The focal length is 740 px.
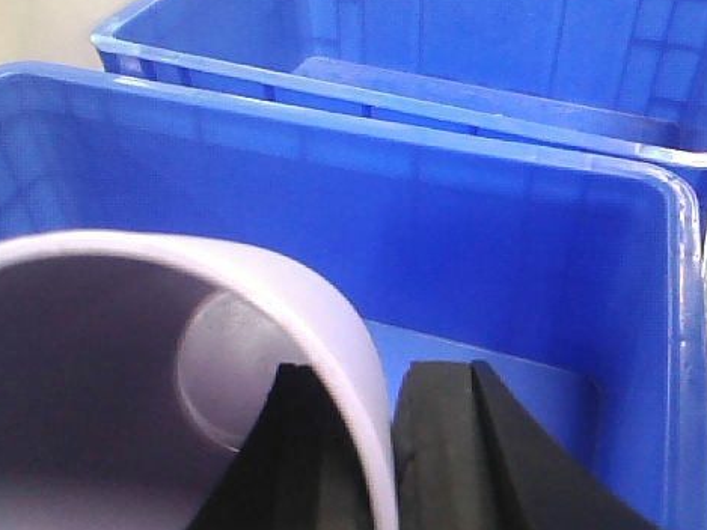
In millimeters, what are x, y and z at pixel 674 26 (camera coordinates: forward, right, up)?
(616, 272, 203)

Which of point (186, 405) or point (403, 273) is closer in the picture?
point (186, 405)

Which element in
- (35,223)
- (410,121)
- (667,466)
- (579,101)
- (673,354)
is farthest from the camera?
(579,101)

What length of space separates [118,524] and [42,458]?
0.067 feet

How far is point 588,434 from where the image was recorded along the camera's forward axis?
43.6cm

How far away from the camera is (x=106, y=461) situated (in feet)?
0.525

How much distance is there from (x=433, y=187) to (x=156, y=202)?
19.5cm

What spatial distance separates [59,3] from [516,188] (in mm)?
354

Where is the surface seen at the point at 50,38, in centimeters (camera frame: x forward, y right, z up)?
(53.9, -21.9, 16.4)

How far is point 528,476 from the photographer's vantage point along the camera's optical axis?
0.284ft

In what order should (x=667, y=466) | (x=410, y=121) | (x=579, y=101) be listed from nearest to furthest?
(x=667, y=466) < (x=410, y=121) < (x=579, y=101)

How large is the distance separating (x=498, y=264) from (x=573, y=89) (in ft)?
1.087

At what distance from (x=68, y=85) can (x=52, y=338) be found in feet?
1.172

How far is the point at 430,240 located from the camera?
0.436m

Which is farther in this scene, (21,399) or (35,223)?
(35,223)

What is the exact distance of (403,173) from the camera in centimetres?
41.1

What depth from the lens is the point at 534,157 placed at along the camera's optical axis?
1.244 ft

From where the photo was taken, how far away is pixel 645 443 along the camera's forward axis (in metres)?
0.289

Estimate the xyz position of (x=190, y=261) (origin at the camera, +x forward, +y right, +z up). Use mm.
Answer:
(99, -22, 1)

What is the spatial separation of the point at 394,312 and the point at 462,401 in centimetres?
38.8

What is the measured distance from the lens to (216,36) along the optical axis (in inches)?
24.23

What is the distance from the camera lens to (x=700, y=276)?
31.3 cm

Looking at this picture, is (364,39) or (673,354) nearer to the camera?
(673,354)
